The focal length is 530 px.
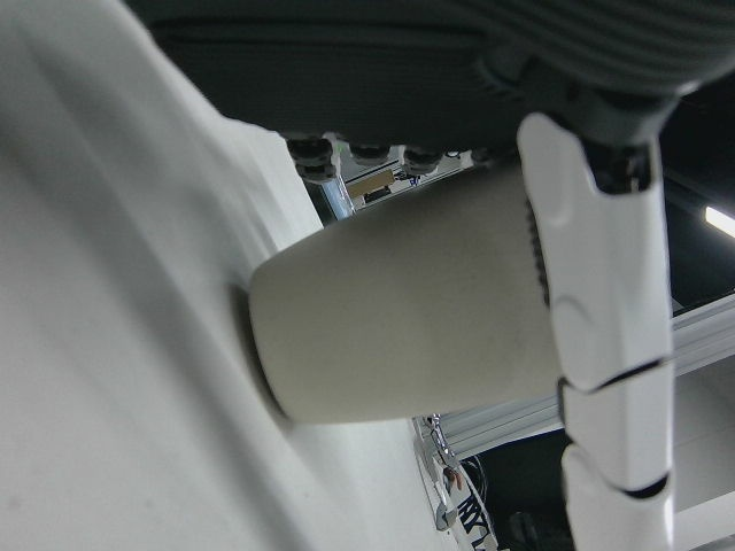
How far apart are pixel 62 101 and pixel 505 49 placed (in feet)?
0.279

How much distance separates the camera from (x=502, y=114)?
0.089 m

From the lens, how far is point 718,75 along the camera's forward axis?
0.065m

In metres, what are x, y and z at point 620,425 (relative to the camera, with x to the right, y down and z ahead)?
(0.041, 0.025, 0.086)

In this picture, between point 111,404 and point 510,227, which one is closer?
point 111,404

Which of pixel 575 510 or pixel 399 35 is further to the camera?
pixel 575 510

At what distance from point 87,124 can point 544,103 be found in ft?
0.299

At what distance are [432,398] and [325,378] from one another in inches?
1.05

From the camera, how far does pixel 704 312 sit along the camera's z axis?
1.983 feet

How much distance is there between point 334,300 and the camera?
12.7 centimetres

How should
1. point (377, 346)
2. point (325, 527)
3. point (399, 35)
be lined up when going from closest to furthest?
point (399, 35) → point (377, 346) → point (325, 527)

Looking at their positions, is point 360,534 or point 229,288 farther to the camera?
point 360,534

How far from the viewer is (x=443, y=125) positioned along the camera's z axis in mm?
94

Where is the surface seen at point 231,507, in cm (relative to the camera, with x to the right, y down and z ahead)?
(-2.7, 4.7, 10.5)

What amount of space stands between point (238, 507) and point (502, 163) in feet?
0.300

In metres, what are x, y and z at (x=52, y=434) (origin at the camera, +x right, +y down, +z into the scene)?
(-0.040, 0.021, 0.067)

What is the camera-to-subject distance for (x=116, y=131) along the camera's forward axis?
4.88 inches

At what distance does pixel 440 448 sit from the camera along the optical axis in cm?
55.2

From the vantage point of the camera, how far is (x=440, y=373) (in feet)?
0.404

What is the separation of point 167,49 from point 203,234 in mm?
81

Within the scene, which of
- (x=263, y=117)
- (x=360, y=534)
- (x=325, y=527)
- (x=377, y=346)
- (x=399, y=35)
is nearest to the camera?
(x=399, y=35)

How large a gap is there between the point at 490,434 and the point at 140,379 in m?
0.579

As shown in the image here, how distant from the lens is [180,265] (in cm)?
13.0
